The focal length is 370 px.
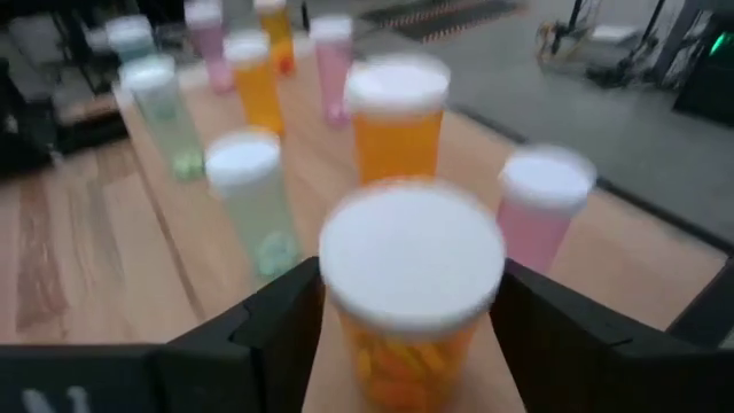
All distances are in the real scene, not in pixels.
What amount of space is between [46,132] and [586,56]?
314.9 cm

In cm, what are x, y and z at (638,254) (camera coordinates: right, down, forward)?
(11.9, 2.1, 16.4)

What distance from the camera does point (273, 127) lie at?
0.247 metres

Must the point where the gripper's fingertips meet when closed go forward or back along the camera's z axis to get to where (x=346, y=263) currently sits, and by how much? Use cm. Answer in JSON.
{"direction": "back", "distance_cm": 2.5}

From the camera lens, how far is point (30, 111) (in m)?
0.541

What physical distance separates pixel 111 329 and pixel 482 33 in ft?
11.344

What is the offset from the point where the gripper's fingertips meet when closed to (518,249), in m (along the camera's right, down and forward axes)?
(0.040, -0.004, 0.019)

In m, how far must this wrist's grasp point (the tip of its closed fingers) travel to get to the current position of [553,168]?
0.057

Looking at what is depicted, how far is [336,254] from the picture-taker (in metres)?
0.086

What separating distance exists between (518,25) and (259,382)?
3.844 meters

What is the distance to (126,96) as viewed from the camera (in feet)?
1.015

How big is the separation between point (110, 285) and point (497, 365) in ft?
1.206

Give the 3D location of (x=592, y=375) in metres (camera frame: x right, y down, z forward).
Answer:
(0.037, 0.028, 0.062)

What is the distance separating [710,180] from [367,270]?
7.482ft

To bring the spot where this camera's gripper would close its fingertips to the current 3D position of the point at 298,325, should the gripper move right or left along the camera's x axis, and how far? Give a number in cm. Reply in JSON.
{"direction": "left", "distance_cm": 2.6}

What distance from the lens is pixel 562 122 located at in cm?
214.3

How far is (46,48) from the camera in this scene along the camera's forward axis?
2901 millimetres

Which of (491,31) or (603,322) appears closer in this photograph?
(603,322)

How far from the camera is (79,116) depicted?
1.891ft

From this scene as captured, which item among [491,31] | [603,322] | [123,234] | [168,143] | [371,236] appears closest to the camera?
[603,322]

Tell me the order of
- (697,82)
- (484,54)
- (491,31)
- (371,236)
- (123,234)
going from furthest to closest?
(491,31) > (484,54) > (697,82) > (123,234) > (371,236)

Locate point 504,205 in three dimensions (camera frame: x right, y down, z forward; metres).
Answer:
(0.044, -0.001, 0.122)

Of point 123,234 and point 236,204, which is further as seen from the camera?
point 123,234

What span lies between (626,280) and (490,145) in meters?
0.110

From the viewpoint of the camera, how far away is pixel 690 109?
2113mm

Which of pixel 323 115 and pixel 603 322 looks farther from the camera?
pixel 323 115

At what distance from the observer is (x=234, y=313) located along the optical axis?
70 mm
